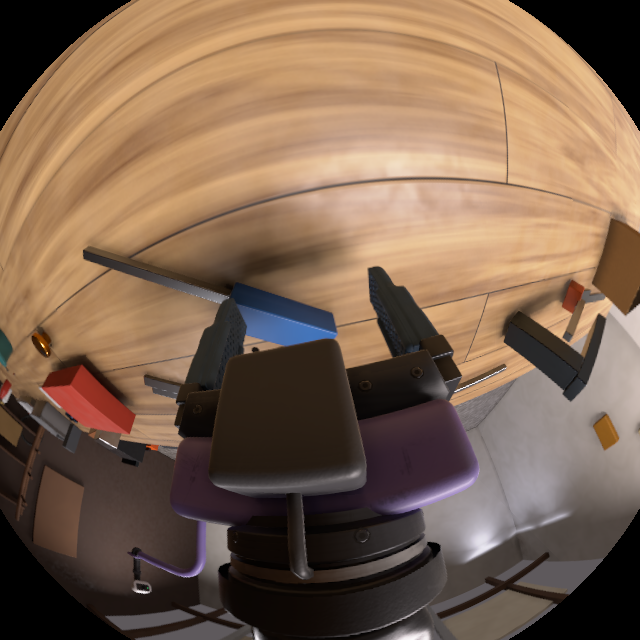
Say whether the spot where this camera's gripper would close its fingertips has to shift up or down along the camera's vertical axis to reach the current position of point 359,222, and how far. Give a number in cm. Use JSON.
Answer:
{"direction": "up", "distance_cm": 6.4}

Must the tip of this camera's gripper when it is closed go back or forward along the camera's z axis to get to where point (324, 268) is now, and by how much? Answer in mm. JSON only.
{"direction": "forward", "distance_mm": 36}

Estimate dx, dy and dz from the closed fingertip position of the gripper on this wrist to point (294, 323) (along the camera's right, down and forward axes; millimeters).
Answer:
(-9, 18, 30)

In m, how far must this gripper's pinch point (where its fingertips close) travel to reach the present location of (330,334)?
0.055

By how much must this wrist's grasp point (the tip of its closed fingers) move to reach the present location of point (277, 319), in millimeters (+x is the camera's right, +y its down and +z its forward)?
(-23, 15, 26)

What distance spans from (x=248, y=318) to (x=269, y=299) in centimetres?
2.6

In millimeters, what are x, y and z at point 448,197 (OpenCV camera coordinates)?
(115, -109, 156)

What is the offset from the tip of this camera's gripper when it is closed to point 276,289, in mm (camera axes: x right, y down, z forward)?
(-28, -13, 44)

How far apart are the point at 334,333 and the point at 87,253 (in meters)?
0.267

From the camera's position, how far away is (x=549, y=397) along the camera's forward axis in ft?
5.918

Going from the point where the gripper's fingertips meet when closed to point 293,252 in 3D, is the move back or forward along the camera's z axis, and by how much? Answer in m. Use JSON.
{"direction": "forward", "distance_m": 0.023}

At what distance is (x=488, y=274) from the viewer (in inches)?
8.33

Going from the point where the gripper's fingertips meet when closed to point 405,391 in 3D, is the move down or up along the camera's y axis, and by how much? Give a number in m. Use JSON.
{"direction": "down", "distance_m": 0.037}

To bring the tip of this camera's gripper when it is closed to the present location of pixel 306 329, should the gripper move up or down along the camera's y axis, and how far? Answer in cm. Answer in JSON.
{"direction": "down", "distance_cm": 2.4}

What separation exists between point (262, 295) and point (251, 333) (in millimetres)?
35

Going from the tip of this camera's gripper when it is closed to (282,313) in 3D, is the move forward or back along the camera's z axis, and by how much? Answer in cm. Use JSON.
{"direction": "forward", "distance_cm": 2.8}

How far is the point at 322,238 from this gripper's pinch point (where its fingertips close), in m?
0.056

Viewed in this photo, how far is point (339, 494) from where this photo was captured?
0.043 metres

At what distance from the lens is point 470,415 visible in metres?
3.135

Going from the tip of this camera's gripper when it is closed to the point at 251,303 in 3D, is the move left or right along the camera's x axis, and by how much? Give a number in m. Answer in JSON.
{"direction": "left", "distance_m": 0.044}
